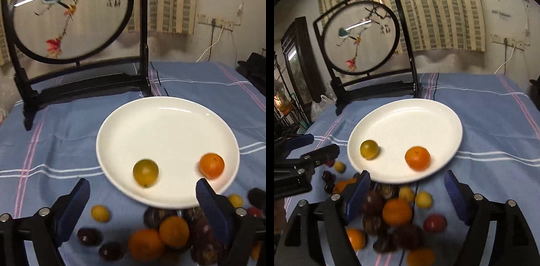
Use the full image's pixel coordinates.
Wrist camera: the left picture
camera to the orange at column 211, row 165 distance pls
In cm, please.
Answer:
about 21.5 cm
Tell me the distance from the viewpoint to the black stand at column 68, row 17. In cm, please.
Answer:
about 23.4 cm
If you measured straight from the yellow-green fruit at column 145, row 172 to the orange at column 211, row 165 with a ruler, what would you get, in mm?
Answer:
about 101 mm
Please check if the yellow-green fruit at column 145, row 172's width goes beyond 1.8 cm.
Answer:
yes
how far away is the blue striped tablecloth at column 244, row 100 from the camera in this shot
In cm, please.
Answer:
about 41.0 cm
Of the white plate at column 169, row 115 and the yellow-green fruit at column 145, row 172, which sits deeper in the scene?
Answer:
the white plate
